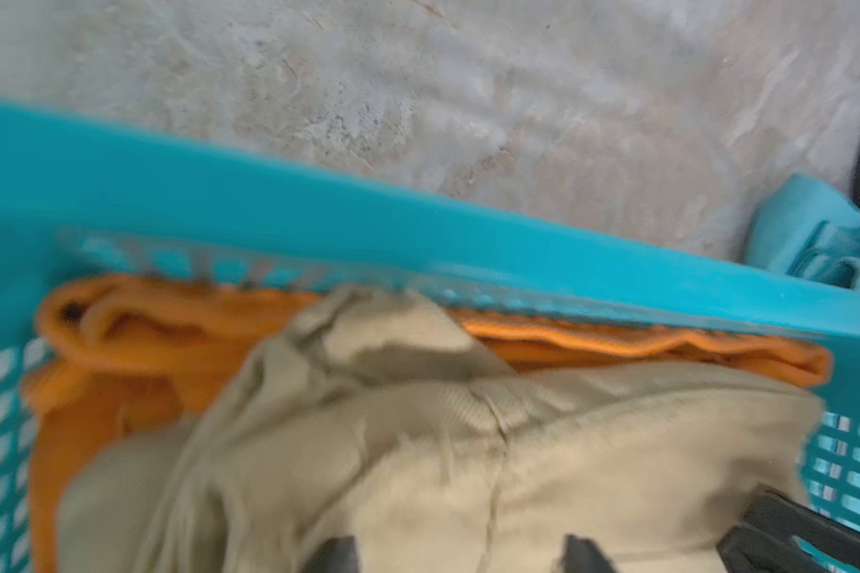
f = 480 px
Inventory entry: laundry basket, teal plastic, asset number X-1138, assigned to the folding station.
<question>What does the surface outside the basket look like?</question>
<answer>Mottled grey with scuffs and streaks</answer>
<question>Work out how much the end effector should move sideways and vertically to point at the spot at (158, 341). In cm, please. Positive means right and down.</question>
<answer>[-8, -2]</answer>
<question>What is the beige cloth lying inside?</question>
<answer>A teal plastic basket</answer>
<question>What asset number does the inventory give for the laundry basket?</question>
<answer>The laundry basket's asset number is X-1138.</answer>
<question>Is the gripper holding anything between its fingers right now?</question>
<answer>It doesn't appear to be</answer>
